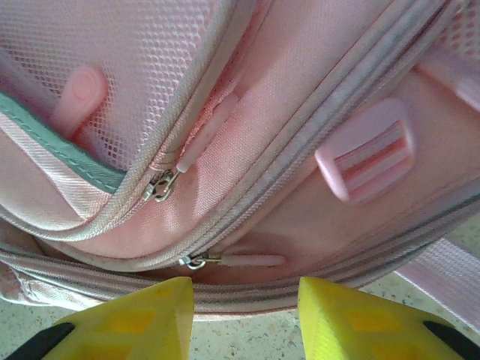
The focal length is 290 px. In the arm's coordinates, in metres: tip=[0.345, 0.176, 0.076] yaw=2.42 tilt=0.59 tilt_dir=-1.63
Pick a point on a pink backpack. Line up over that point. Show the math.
Pink backpack: at (166, 125)
Where the gripper would land: (272, 267)
Error right in the image ≈ -0.019 m
Error up in the image ≈ 0.052 m
Image right, in the arm's axes = (cos(yaw), sin(yaw)) = (cos(2.42), sin(2.42)) = (-0.751, 0.661)
Image up, in the arm's axes = (-sin(yaw), cos(yaw)) = (-0.661, -0.751)
Move = error right × image right + error up × image up = -0.019 × (-0.751, 0.661) + 0.052 × (-0.661, -0.751) = (-0.020, -0.052) m
Goal = tip + move = (0.345, 0.176) + (-0.020, -0.052) = (0.325, 0.124) m
Length of the move = √((-0.020)² + (-0.052)²) = 0.056 m
Lined up before the move (within 0.02 m)? 0.056 ≥ 0.02, so no
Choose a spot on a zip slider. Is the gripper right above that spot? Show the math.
Zip slider: at (196, 262)
Where the gripper would land: (272, 267)
Error right in the image ≈ -0.029 m
Error up in the image ≈ 0.001 m
Image right, in the arm's axes = (cos(yaw), sin(yaw)) = (cos(2.42), sin(2.42)) = (-0.751, 0.661)
Image up, in the arm's axes = (-sin(yaw), cos(yaw)) = (-0.661, -0.751)
Move = error right × image right + error up × image up = -0.029 × (-0.751, 0.661) + 0.001 × (-0.661, -0.751) = (0.021, -0.020) m
Goal = tip + move = (0.345, 0.176) + (0.021, -0.020) = (0.366, 0.156) m
Length of the move = √(0.021² + (-0.020)²) = 0.029 m
Lined up (within 0.02 m)? 0.029 ≥ 0.02, so no
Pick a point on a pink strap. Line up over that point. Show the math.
Pink strap: at (445, 271)
Where the gripper would land: (272, 267)
Error right in the image ≈ 0.068 m
Error up in the image ≈ -0.006 m
Image right, in the arm's axes = (cos(yaw), sin(yaw)) = (cos(2.42), sin(2.42)) = (-0.751, 0.661)
Image up, in the arm's axes = (-sin(yaw), cos(yaw)) = (-0.661, -0.751)
Move = error right × image right + error up × image up = 0.068 × (-0.751, 0.661) + (-0.006) × (-0.661, -0.751) = (-0.047, 0.049) m
Goal = tip + move = (0.345, 0.176) + (-0.047, 0.049) = (0.298, 0.225) m
Length of the move = √((-0.047)² + 0.049²) = 0.068 m
Lined up before the move (within 0.02 m)? 0.068 ≥ 0.02, so no
